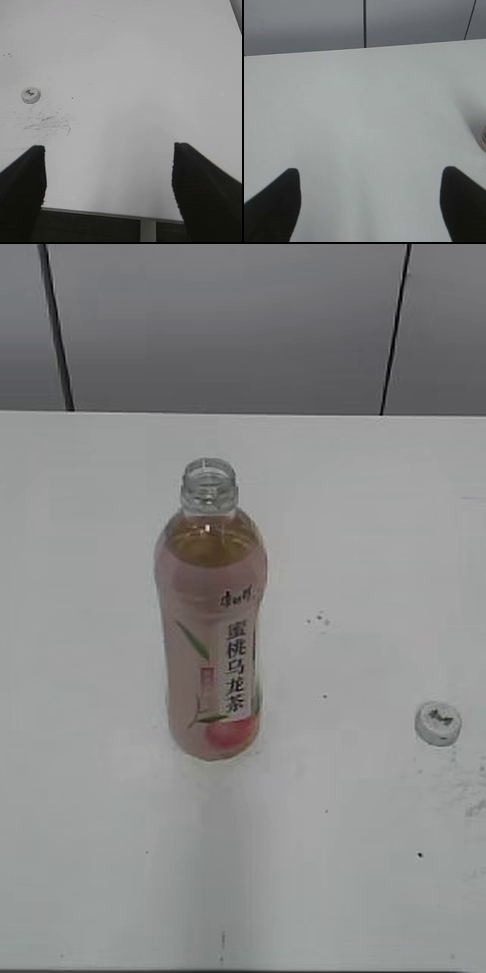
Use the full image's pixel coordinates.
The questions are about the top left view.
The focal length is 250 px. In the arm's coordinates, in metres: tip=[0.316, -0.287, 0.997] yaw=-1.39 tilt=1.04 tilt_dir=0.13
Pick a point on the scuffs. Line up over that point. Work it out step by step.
Scuffs: at (44, 122)
Spot straight below the gripper: (94, 240)
Error right in the picture ≈ -0.084 m
Error up in the picture ≈ 0.172 m
Picture right, in the arm's axes = (cos(yaw), sin(yaw)) = (cos(-1.39), sin(-1.39)) = (0.180, -0.984)
Picture up, in the arm's axes = (-sin(yaw), cos(yaw)) = (0.984, 0.180)
Move = error right × picture right + error up × picture up = -0.084 × (0.180, -0.984) + 0.172 × (0.984, 0.180) = (0.154, 0.114) m
New position = tip + move = (0.316, -0.287) + (0.154, 0.114) = (0.470, -0.173) m
Length of the move = √(0.154² + 0.114²) = 0.192 m
Lined up already (within 0.02 m)? 0.192 ≥ 0.02, so no
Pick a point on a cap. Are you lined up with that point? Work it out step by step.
Cap: at (30, 95)
Spot straight below the gripper: (94, 240)
Error right in the picture ≈ -0.114 m
Error up in the picture ≈ 0.221 m
Picture right, in the arm's axes = (cos(yaw), sin(yaw)) = (cos(-1.39), sin(-1.39)) = (0.180, -0.984)
Picture up, in the arm's axes = (-sin(yaw), cos(yaw)) = (0.984, 0.180)
Move = error right × picture right + error up × picture up = -0.114 × (0.180, -0.984) + 0.221 × (0.984, 0.180) = (0.197, 0.152) m
New position = tip + move = (0.316, -0.287) + (0.197, 0.152) = (0.513, -0.135) m
Length of the move = √(0.197² + 0.152²) = 0.249 m
Lined up (within 0.02 m)? 0.249 ≥ 0.02, so no
